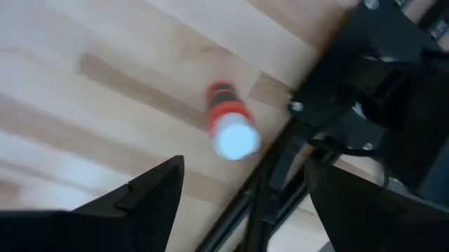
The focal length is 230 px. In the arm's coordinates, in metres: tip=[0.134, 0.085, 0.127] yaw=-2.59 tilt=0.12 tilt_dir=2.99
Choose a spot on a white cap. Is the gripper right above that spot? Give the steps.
White cap: pixel (231, 131)
Going straight down, the gripper lands at: (235, 127)
Offset right in the image: about -0.002 m
Offset up in the image: about -0.003 m
Image right, in the arm's axes = (cos(yaw), sin(yaw)) = (cos(-2.59), sin(-2.59)) = (-0.852, -0.524)
Image up, in the arm's axes = (-sin(yaw), cos(yaw)) = (0.524, -0.852)
Move = offset right * image right + offset up * image up = -0.002 * (-0.852, -0.524) + (-0.003) * (0.524, -0.852) = (0.000, 0.004) m
Goal = tip + move = (0.134, 0.085) + (0.000, 0.004) = (0.134, 0.089) m
Distance to move = sqrt(0.000^2 + 0.004^2) = 0.004 m
Lined up (within 0.02 m)? 0.004 < 0.02, so yes
